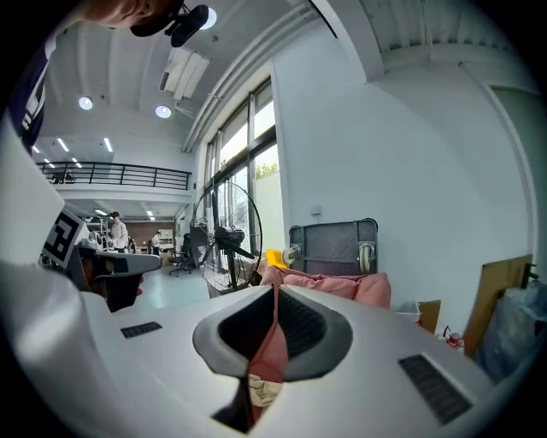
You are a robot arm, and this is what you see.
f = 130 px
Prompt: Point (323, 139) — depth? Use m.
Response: Approx. 1.09 m.

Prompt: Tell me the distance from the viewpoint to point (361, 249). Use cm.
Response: Approx. 61 cm.

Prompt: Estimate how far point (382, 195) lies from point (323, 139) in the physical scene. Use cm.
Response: Approx. 74 cm.

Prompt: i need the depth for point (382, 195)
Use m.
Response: Approx. 0.79 m.

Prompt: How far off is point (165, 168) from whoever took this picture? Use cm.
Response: Approx. 390 cm.

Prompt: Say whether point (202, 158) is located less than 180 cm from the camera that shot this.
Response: No.

